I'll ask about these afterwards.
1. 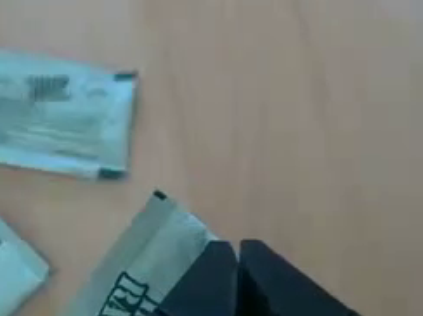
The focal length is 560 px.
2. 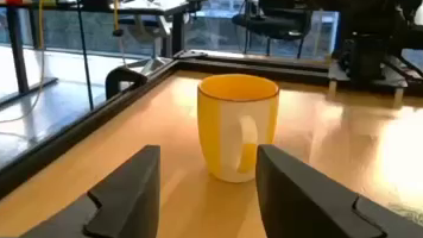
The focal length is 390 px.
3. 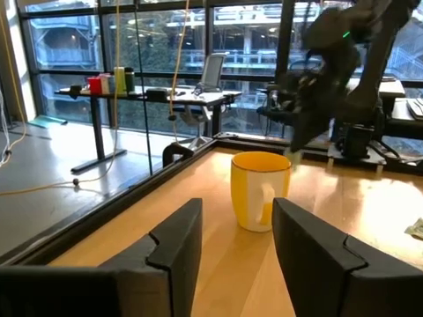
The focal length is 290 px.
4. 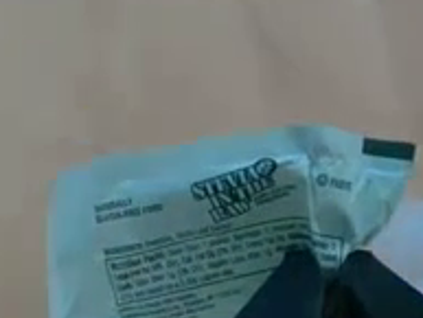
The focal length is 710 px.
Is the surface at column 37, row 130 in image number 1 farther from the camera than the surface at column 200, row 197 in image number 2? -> no
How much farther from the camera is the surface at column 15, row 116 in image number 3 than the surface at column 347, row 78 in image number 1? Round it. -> 403 cm
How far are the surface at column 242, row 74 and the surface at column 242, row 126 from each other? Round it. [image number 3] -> 57 cm
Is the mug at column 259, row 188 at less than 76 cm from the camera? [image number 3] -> yes
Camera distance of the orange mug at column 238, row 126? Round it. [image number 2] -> 39 cm
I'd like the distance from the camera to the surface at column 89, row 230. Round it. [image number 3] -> 41 cm
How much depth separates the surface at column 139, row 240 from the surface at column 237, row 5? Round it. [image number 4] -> 12 cm
